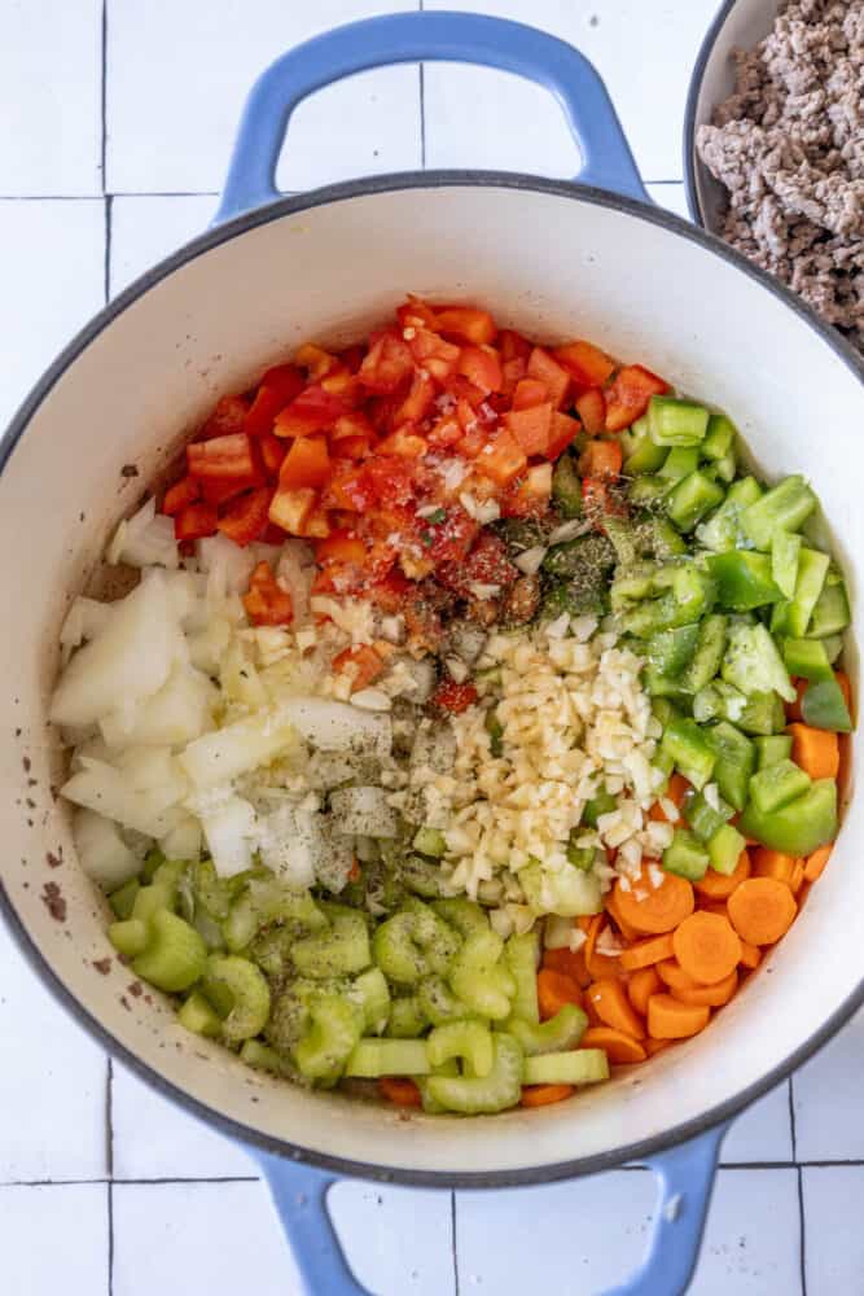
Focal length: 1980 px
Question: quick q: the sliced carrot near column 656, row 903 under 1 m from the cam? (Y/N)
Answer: Y.

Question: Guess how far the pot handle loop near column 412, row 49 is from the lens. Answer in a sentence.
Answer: The distance from the camera to the pot handle loop near column 412, row 49 is 0.592 m.

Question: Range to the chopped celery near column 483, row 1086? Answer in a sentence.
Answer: From where the picture was taken, the chopped celery near column 483, row 1086 is about 0.635 m away.

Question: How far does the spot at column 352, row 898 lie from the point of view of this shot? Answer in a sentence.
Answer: From the lens, the spot at column 352, row 898 is about 0.659 m away.

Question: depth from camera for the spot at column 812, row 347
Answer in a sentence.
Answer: The image puts the spot at column 812, row 347 at a depth of 0.620 m.

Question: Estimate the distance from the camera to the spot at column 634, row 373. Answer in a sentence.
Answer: The spot at column 634, row 373 sits 0.675 m from the camera.

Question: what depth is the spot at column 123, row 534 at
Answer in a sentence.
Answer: In camera coordinates, the spot at column 123, row 534 has a depth of 0.667 m.

